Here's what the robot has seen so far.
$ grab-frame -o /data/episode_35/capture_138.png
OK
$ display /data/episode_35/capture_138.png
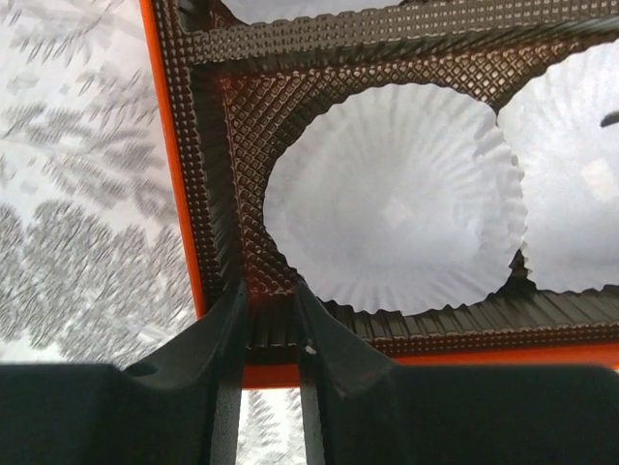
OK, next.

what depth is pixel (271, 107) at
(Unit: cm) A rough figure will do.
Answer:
That's 16 cm.
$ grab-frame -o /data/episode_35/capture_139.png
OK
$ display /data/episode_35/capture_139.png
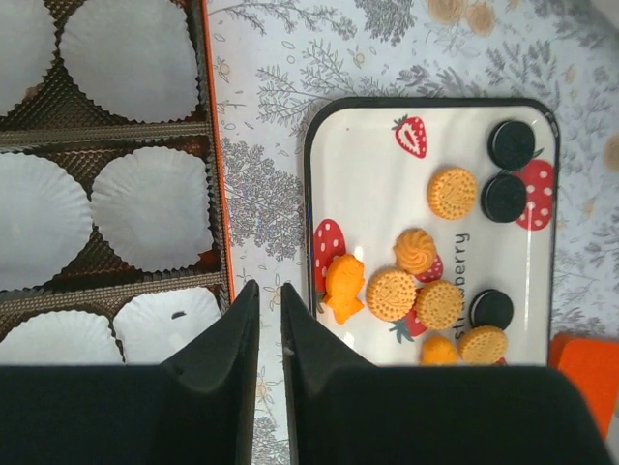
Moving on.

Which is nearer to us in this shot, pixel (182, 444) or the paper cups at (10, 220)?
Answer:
Pixel (182, 444) is closer.
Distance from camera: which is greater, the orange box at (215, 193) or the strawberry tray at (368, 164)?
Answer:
The strawberry tray is more distant.
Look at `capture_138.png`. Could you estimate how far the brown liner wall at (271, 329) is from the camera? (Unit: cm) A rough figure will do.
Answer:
Looks like 16 cm.
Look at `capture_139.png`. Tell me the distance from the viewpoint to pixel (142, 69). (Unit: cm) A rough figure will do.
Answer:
About 28 cm from the camera.
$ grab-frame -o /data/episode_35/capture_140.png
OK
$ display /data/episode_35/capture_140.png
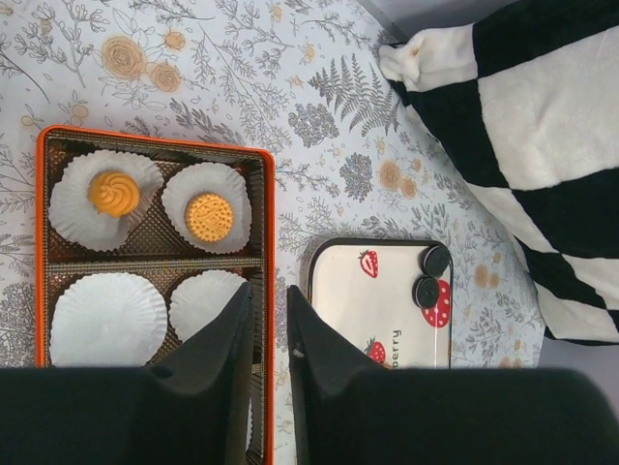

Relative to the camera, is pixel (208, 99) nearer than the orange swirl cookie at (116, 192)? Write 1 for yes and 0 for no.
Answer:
0
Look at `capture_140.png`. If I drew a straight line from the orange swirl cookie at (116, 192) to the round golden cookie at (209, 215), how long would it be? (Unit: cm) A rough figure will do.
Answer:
Close to 9 cm.
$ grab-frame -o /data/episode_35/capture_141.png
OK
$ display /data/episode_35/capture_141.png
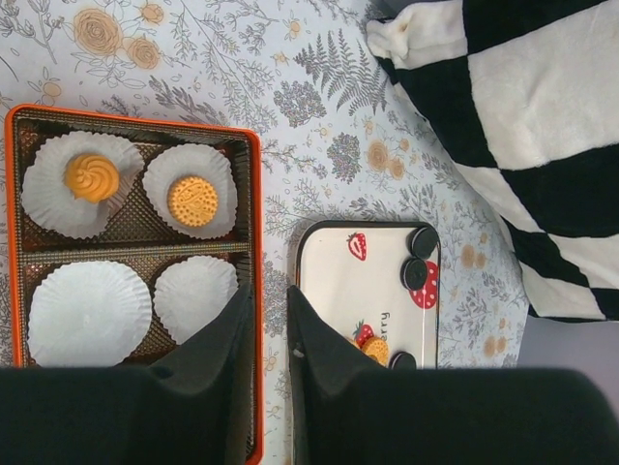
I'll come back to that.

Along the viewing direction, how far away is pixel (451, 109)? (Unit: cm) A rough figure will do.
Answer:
Depth: 53 cm.
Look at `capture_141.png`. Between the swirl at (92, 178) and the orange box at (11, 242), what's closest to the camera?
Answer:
The orange box, it seems.
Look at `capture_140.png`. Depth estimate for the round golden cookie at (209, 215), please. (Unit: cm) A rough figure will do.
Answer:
Estimated at 40 cm.
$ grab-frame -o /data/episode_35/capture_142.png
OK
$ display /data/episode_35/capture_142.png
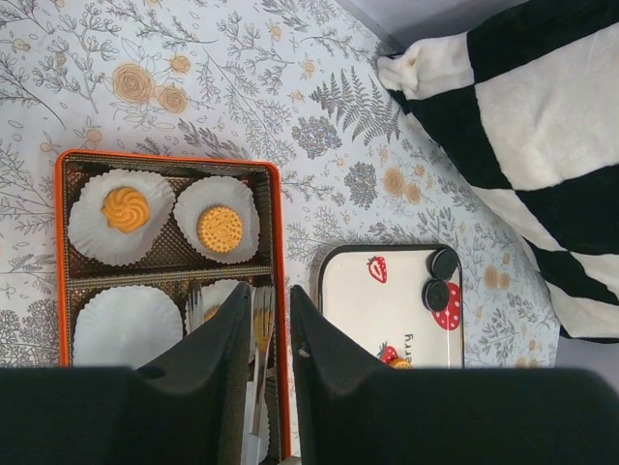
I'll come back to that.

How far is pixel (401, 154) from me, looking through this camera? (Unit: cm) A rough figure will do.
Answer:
It's about 60 cm away.
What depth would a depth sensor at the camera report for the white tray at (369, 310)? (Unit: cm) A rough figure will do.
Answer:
55 cm.
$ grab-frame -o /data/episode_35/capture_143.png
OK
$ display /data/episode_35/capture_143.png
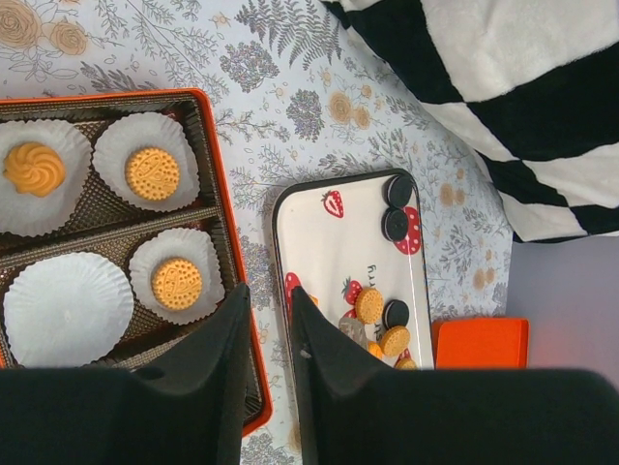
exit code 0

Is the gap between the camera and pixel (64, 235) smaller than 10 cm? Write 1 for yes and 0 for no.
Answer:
0
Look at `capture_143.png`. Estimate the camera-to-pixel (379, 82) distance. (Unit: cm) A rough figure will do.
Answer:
It's 59 cm away.
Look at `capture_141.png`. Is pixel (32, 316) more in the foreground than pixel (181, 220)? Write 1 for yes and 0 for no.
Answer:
1
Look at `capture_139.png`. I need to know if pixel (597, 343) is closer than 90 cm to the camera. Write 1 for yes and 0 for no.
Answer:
1
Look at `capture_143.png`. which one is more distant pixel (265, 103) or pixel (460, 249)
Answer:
It's pixel (460, 249).
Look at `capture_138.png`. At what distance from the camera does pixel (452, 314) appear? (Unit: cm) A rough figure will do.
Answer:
Its depth is about 17 cm.
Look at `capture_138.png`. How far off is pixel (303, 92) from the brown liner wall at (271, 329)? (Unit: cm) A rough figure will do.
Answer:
They're about 9 cm apart.
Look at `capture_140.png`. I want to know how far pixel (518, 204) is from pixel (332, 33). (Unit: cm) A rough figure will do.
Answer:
I get 33 cm.
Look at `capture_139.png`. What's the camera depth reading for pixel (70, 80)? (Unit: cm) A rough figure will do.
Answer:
About 28 cm from the camera.
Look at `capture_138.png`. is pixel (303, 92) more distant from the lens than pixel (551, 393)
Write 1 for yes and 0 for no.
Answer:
1
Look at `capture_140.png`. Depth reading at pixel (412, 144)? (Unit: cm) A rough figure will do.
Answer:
Approximately 61 cm.
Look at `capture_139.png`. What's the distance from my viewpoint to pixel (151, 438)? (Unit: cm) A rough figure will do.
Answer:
It's 4 cm away.
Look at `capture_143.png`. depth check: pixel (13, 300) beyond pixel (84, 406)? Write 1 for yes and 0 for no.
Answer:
1
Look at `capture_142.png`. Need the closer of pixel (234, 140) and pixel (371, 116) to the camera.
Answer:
Pixel (234, 140) is nearer.
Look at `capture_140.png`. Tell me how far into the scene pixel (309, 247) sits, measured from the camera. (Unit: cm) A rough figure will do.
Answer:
50 cm, roughly.
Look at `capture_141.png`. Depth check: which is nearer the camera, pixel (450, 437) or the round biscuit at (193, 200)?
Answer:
Pixel (450, 437) is in front.
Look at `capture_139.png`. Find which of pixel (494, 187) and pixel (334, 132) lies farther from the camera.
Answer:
Looks like pixel (494, 187).
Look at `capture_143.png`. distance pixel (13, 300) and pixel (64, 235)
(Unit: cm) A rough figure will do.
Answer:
Looks like 6 cm.
